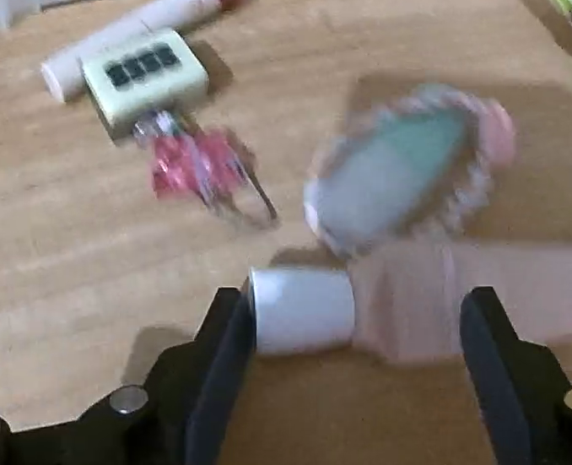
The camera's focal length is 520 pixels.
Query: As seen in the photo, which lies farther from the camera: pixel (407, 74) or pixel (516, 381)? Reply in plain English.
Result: Out of pixel (407, 74) and pixel (516, 381), the one further from the camera is pixel (407, 74).
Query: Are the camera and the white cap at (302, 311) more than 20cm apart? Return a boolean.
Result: False
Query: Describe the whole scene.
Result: Several small items lie on a light wooden surface, including a pale tube, a small block with dark markings, a bright pink ornament and a loop around a greenish object. Two black gripper fingers reach in from the bottom edge. The picture is somewhat blurry.
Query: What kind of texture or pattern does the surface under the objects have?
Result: Wood grain
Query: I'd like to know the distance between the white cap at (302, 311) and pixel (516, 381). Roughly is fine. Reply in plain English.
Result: The vector from the white cap at (302, 311) to pixel (516, 381) has a length of 6cm.
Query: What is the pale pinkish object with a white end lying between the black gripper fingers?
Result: A tube with a cap
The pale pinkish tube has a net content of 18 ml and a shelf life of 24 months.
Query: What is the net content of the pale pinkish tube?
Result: The net content of the tube is 18 ml.
